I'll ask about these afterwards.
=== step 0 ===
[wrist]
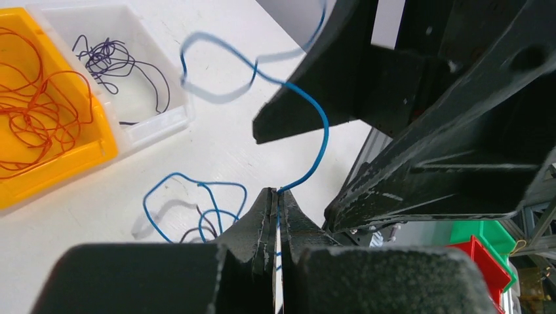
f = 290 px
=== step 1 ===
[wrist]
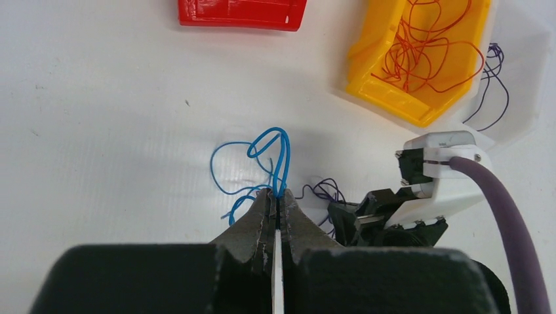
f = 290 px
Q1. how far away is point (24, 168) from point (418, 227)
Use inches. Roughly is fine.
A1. 13

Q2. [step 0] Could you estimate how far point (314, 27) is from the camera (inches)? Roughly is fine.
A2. 28

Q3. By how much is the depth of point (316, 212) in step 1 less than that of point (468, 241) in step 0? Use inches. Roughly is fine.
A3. 11

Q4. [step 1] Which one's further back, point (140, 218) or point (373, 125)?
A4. point (373, 125)

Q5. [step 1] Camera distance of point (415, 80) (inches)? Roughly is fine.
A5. 14

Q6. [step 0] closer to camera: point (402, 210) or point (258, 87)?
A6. point (402, 210)

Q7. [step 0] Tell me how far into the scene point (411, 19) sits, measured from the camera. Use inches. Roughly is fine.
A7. 6

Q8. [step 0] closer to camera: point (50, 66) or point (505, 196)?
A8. point (505, 196)

